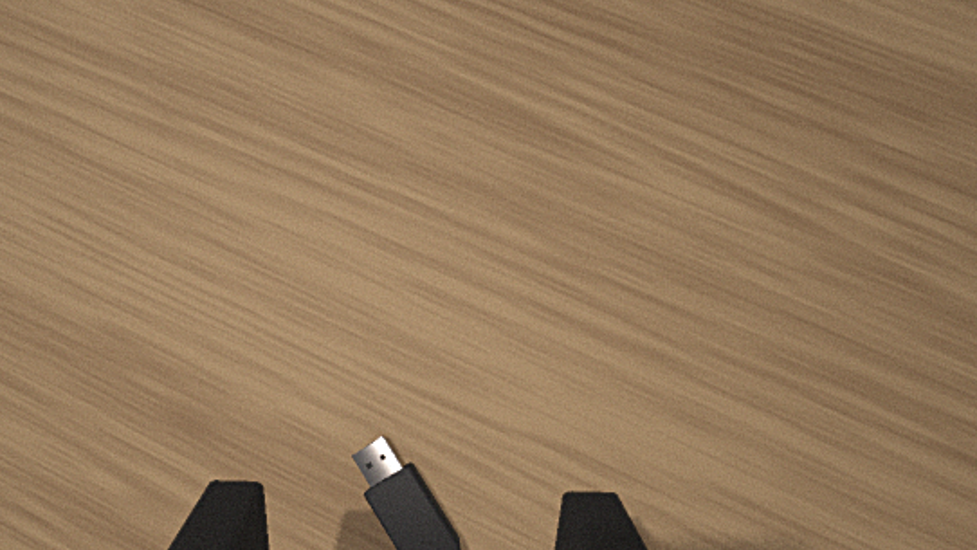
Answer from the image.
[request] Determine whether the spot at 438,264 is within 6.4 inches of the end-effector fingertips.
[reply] yep
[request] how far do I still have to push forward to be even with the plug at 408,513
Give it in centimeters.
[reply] 3.4 centimeters
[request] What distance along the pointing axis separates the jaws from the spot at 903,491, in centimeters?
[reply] 3.5 centimeters
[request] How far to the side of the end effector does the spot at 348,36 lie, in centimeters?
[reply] left by 2.4 centimeters
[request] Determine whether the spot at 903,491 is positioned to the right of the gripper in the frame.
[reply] yep
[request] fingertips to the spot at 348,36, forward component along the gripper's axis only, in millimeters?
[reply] 107 millimeters
